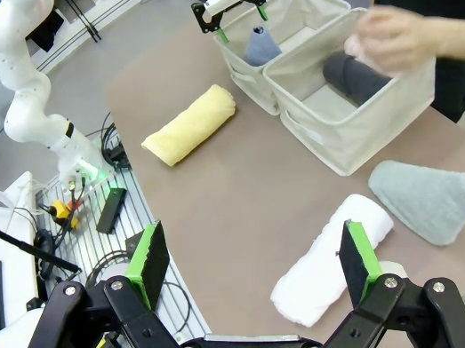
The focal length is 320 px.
The yellow roll at (x=180, y=137) sits, compared with the dark grey towel at (x=349, y=76), to the left in the photo.
depth from camera, the white roll at (x=314, y=283) vs the yellow roll at (x=180, y=137): closer
To place the yellow roll at (x=180, y=137) at the white roll at (x=314, y=283), the robot would have to move it horizontally to the right in the image.
The answer for where the yellow roll at (x=180, y=137) is vertically in the image relative to the white roll at (x=314, y=283) is up.
Along the image's vertical axis, the dark grey towel at (x=349, y=76) is displaced from the yellow roll at (x=180, y=137) in this direction: up.
Pushing the white roll at (x=314, y=283) to the dark grey towel at (x=349, y=76) moves it, in depth from the camera, farther
